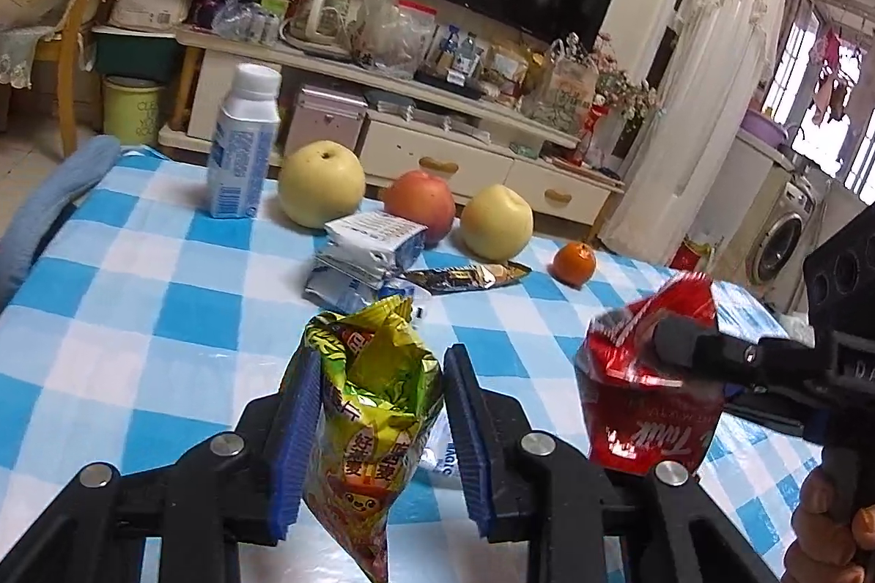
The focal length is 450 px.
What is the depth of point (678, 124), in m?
1.565
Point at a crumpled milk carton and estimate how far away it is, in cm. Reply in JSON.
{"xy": [372, 244], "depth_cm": 31.1}
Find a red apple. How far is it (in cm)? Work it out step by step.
Pixel: (420, 201)
Edges: (395, 180), (452, 225)
Span in pixels = sqrt((452 - 395)**2 + (225 - 180)**2) = 73 px
Real span ~ 7.2 cm
Depth = focal length * real span / span in pixels = 450 * 7.2 / 73 = 44.4 cm
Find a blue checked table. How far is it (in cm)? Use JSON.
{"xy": [149, 310], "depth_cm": 26.6}
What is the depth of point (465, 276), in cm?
41.5
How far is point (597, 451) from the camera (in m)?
0.136
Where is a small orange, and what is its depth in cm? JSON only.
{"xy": [574, 261], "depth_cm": 48.5}
